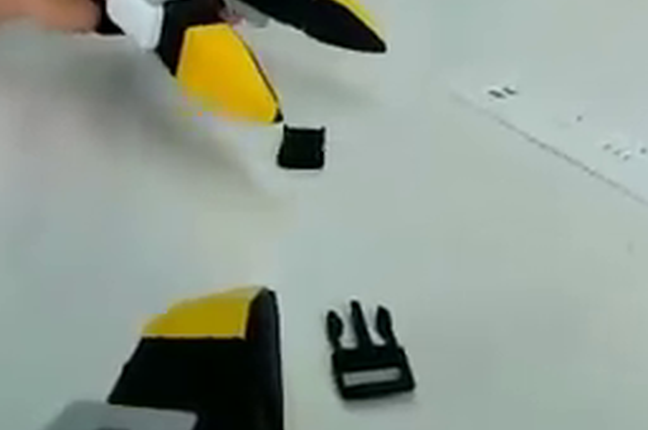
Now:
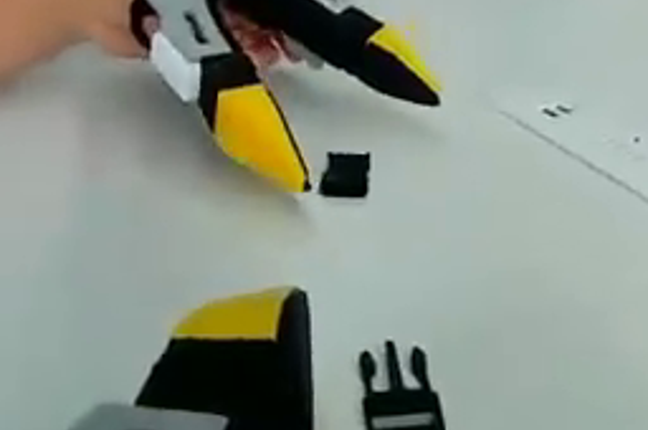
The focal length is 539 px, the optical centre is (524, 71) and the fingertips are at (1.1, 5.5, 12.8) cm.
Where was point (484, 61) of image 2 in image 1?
[430, 44]
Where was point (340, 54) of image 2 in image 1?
[287, 9]
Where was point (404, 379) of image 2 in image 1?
[372, 336]
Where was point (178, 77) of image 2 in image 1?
[138, 22]
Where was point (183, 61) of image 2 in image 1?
[145, 6]
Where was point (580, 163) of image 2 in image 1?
[527, 139]
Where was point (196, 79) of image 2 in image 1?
[157, 23]
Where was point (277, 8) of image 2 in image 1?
out of view
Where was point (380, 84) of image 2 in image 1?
[328, 37]
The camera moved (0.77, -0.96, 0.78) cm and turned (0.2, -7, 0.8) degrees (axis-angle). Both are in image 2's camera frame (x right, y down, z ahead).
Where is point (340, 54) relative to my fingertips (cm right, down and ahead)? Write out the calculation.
Match in image 1: (287, 9)
Lens distortion: too large to triangulate
Depth ≈ 26.3 cm
Right of the camera ≈ -9.4 cm
Down from the camera ≈ -0.9 cm
Offset = (right, down, depth) - fingertips = (-9.4, -0.9, 26.3) - (1.1, 5.5, 12.8) = (-10.5, -6.4, 13.5) cm
If I closed now, would that point be between the fingertips? no
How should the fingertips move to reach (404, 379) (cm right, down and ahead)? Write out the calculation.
Match in image 1: (372, 336)
Lens distortion: too large to triangulate
Depth ≈ 13.0 cm
Right of the camera ≈ -3.4 cm
Down from the camera ≈ 8.6 cm
Offset = (right, down, depth) - fingertips = (-3.4, 8.6, 13.0) - (1.1, 5.5, 12.8) = (-4.5, 3.1, 0.2) cm
If I closed now, would that point be between the fingertips? no
